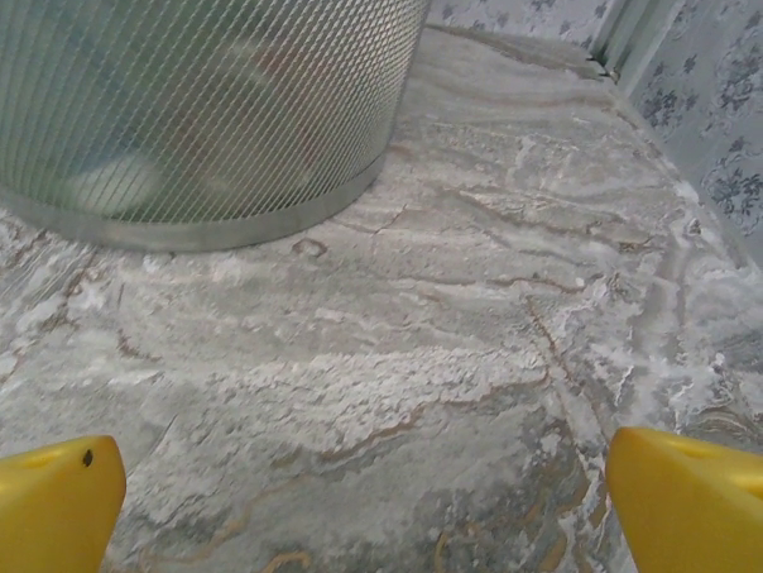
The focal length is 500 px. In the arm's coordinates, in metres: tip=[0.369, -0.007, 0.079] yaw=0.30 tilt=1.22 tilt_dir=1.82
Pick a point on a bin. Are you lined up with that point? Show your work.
Bin: at (182, 92)
Going straight down, the gripper lands at: (333, 551)
Offset right in the image ≈ -0.058 m
Offset up in the image ≈ 0.108 m
Image right, in the arm's axes = (cos(yaw), sin(yaw)) = (cos(0.30), sin(0.30)) = (0.955, 0.296)
Image up, in the arm's axes = (-sin(yaw), cos(yaw)) = (-0.296, 0.955)
Move = offset right * image right + offset up * image up = -0.058 * (0.955, 0.296) + 0.108 * (-0.296, 0.955) = (-0.087, 0.086) m
Goal = tip + move = (0.369, -0.007) + (-0.087, 0.086) = (0.282, 0.079) m
Length of the move = sqrt((-0.087)^2 + 0.086^2) = 0.122 m
Lined up (within 0.02 m)? 0.122 >= 0.02, so no
